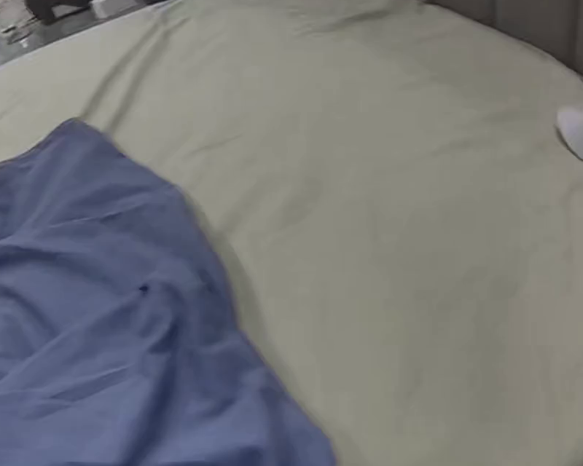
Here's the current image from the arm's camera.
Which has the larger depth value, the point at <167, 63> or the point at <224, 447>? The point at <167, 63> is further away.
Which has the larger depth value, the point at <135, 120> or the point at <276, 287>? The point at <135, 120> is further away.
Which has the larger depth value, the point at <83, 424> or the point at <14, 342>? The point at <14, 342> is further away.
